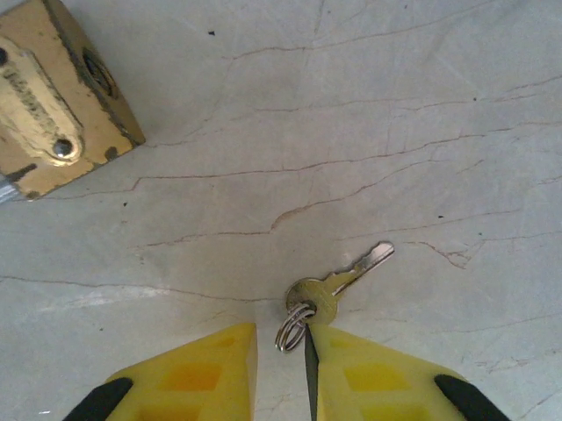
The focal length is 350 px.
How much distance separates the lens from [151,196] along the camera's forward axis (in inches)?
3.26

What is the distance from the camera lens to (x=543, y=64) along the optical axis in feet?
0.268

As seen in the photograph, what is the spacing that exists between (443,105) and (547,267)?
64mm

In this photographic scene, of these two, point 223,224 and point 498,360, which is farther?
point 498,360

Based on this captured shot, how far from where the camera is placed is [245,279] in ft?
0.308

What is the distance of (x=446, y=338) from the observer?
110 mm

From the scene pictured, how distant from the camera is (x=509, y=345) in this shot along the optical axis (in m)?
0.114

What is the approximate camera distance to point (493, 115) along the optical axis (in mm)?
85

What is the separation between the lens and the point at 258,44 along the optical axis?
7.3 cm

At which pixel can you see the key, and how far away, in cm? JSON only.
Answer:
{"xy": [338, 285], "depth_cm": 9.8}

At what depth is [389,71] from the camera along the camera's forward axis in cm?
7.8

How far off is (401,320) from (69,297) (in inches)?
3.72

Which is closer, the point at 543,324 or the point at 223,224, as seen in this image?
the point at 223,224

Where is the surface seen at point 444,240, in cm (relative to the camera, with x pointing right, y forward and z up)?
(4.7, 9.6, -0.8)

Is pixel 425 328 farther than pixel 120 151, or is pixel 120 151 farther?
pixel 425 328

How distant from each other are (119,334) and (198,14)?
8.4 centimetres

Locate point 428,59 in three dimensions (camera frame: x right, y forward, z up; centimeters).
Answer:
(3.5, 7.8, 3.5)

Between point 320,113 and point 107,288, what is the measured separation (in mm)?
70

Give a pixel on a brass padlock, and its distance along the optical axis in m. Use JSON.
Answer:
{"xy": [57, 96], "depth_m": 0.061}
